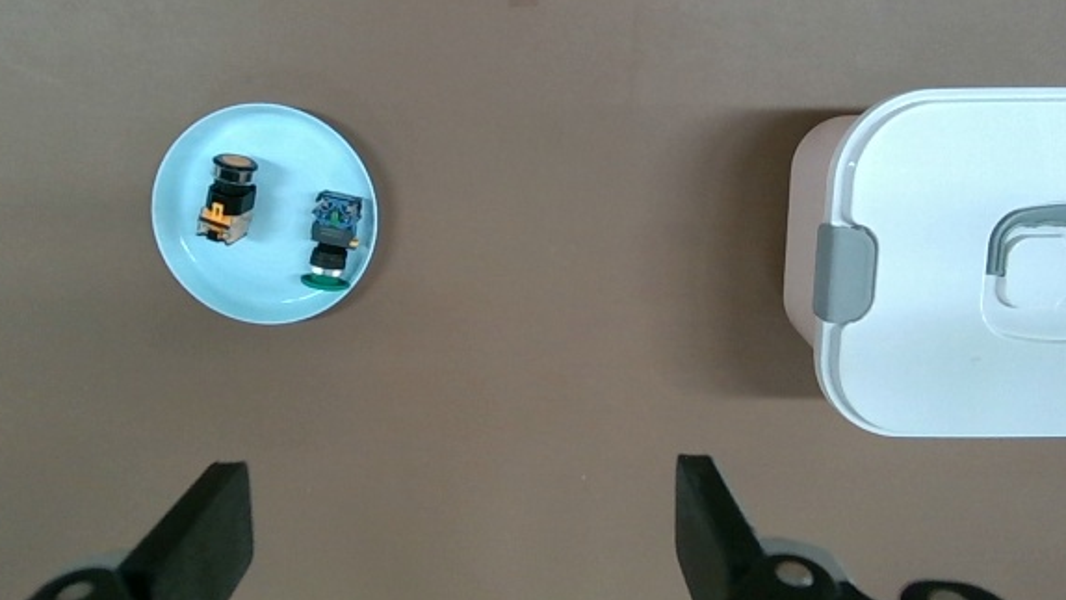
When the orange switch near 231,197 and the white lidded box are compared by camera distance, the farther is the orange switch.
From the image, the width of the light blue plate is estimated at 18.5 cm.
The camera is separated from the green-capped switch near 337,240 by 58.3 cm.
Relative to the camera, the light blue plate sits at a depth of 61.6 cm.
